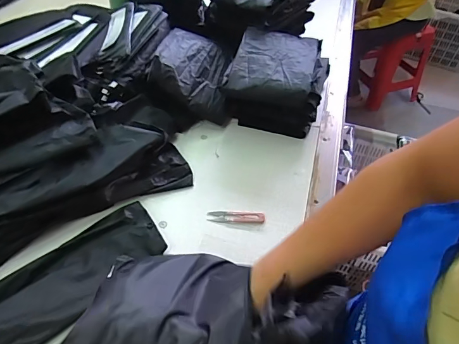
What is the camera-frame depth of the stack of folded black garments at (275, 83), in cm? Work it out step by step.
Opposite edges: (285, 33), (264, 130)
Physical size across the line of sight ≈ 24.1 cm
Size in the image = √((285 - 264)² + (130 - 33)²) = 99 px
Focal length ≈ 370 px
Distance from the camera = focal length × physical size / size in the image = 370 × 24.1 / 99 = 90.1 cm
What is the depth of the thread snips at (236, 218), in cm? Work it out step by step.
Opposite edges: (206, 216), (265, 218)
Physical size across the line of sight ≈ 10.7 cm
Size in the image = √((265 - 206)² + (218 - 216)²) = 59 px
Distance from the camera = focal length × physical size / size in the image = 370 × 10.7 / 59 = 67.1 cm
